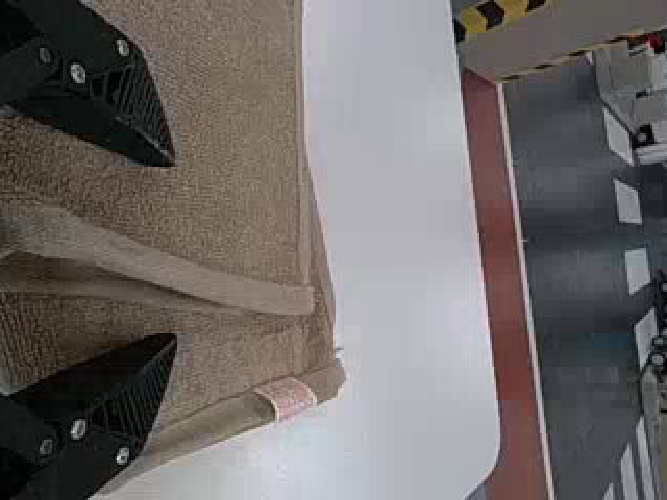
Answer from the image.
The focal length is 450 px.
### How far is the surface at (567, 386) from where the picture was taken? Reply in plain English.
About 3.42 m.

### How much more remote from the camera is the surface at (634, 207) than the surface at (361, 109)? Reply in plain English.
The surface at (634, 207) sits 6.33 m further back.

### depth check: the surface at (328, 111) beyond the surface at (509, 434)?
no

### Could you tell me how far apart the surface at (328, 111) and the surface at (407, 213) really are? Reply in plain English.
It comes to 0.12 m.

### Report the depth value at the surface at (622, 123). Reply in plain English.
Roughly 6.84 m from the viewpoint.

